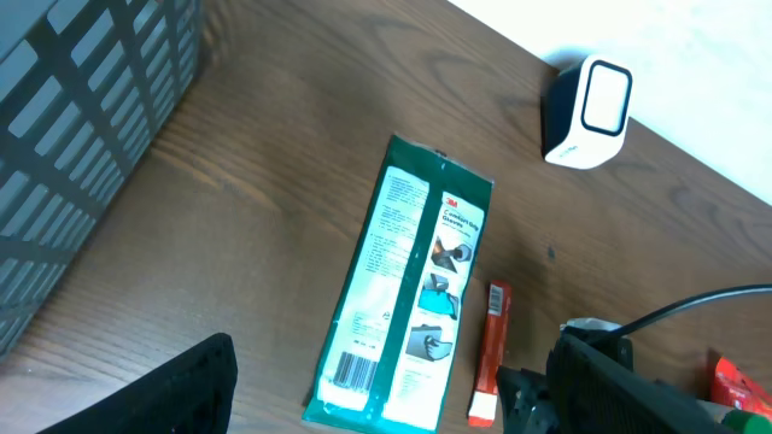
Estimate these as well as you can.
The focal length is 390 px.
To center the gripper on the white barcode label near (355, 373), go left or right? left
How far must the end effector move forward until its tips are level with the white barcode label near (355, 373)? 0.194 m
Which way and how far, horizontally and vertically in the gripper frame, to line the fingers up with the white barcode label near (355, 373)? left: 0.032 m, then down: 0.220 m
